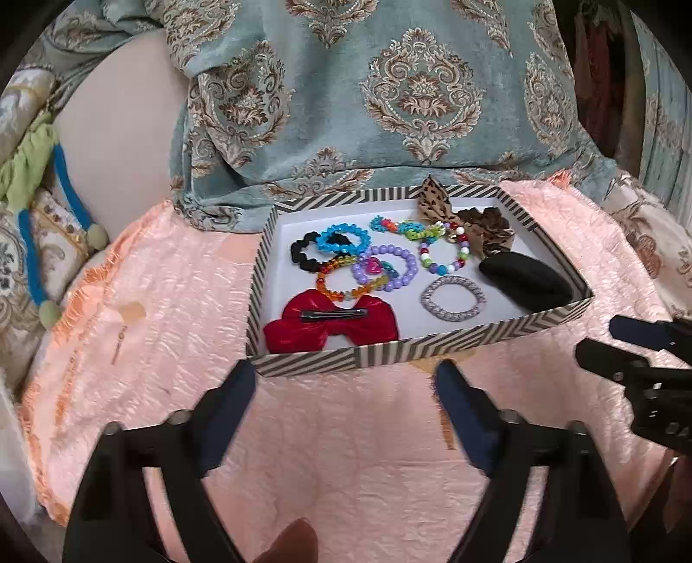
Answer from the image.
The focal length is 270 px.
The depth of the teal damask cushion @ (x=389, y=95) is 14 inches.
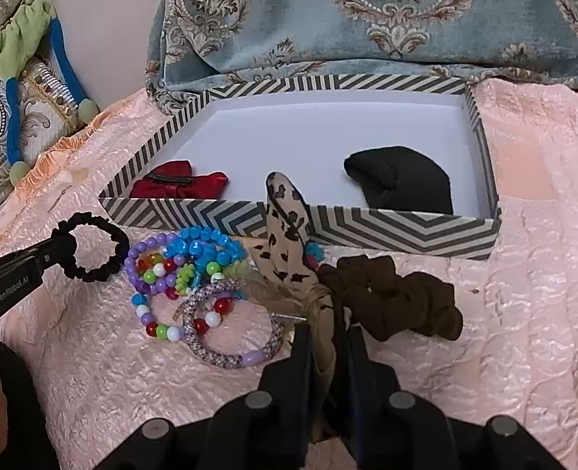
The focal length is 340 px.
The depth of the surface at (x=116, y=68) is 27 inches.
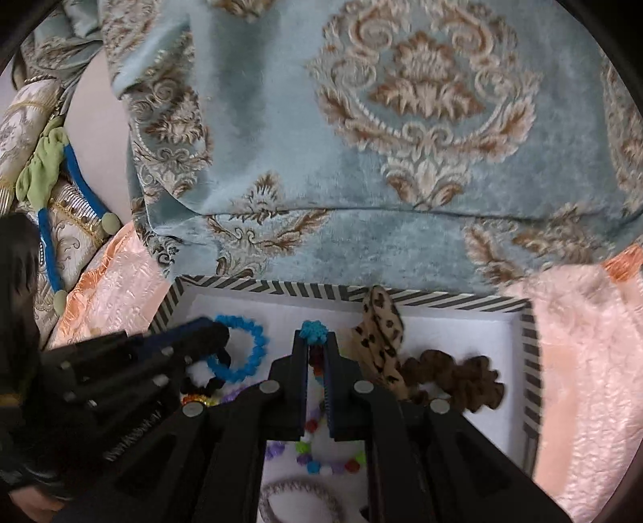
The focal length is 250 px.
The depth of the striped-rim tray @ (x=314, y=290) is 8 inches.
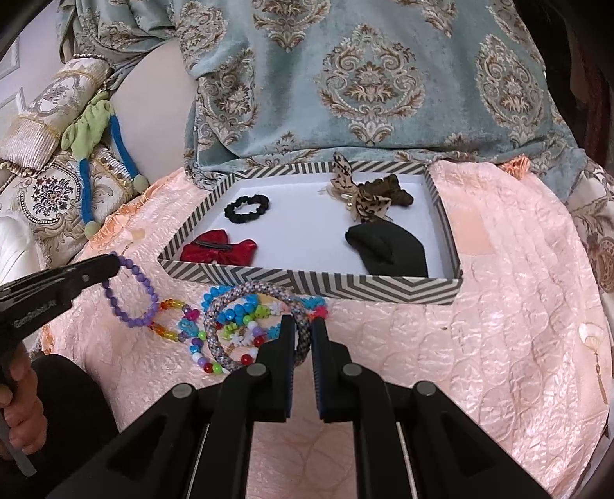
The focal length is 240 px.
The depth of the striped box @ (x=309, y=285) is 8 inches.
